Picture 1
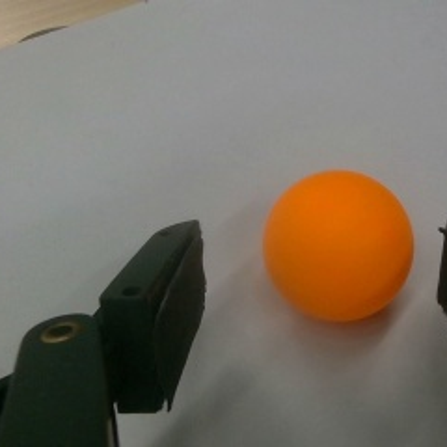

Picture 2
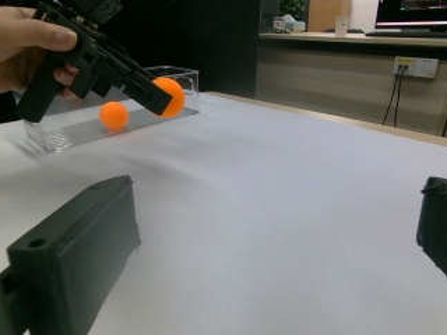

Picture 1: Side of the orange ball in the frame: right.
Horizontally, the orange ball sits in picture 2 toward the left.
